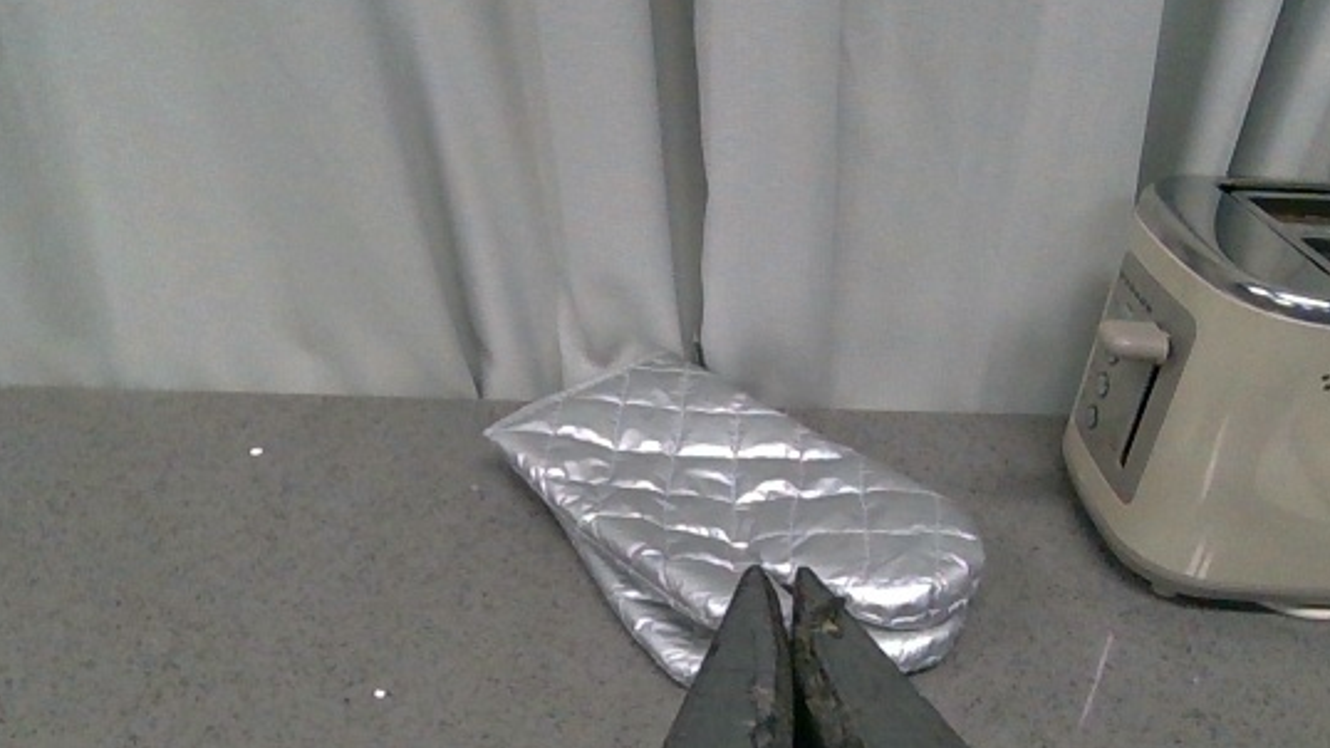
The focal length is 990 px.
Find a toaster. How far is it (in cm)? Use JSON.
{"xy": [1261, 444], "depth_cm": 46.1}
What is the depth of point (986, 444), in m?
0.65
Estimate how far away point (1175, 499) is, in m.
0.49
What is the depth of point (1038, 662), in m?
0.49
